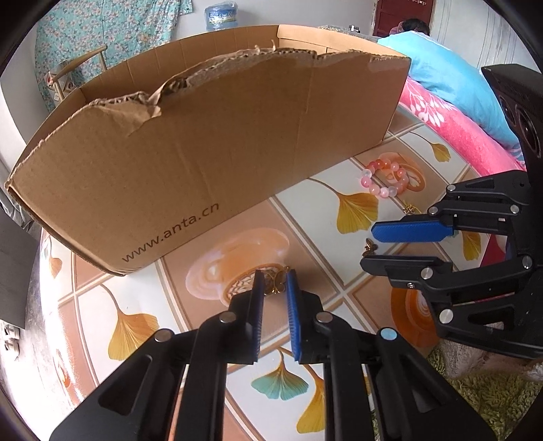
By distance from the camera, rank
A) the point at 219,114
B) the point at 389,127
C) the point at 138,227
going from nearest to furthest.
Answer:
the point at 219,114, the point at 138,227, the point at 389,127

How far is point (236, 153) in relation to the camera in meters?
0.108

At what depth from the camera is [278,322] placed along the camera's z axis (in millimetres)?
115

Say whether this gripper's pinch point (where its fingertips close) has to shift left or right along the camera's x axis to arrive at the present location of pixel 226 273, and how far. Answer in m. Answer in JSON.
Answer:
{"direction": "left", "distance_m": 0.030}

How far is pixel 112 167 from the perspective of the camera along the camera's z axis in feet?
0.221

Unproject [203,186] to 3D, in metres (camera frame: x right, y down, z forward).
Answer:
(-0.039, -0.024, 0.112)

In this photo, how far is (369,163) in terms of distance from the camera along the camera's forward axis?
0.588 feet

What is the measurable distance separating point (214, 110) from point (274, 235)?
9.2 cm

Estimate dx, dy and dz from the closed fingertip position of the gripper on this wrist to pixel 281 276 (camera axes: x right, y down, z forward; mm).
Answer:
(6, -4, 0)

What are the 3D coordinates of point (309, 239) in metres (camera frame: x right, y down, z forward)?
(0.026, 0.008, 0.144)

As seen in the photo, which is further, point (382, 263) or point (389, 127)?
point (389, 127)

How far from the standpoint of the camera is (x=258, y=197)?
154 mm

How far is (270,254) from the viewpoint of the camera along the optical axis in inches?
5.45

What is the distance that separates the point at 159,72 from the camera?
18.3 cm

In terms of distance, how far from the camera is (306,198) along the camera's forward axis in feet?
0.535

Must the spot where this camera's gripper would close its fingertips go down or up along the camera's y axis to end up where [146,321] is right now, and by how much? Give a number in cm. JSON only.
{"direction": "down", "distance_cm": 2.7}

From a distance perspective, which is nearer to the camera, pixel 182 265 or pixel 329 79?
pixel 329 79

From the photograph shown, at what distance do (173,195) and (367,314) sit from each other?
0.136 metres

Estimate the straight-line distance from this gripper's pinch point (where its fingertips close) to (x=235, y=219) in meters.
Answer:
0.054

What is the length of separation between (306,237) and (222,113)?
0.098 m

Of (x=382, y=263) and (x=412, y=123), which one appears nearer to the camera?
(x=382, y=263)

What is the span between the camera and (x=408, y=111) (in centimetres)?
25.9

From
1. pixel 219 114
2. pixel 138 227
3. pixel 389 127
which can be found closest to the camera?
pixel 219 114

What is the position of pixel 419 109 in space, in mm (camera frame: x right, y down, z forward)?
(292, -234, 284)

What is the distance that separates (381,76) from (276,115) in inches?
4.01

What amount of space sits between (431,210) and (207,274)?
0.510 feet

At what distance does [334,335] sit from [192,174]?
9.9cm
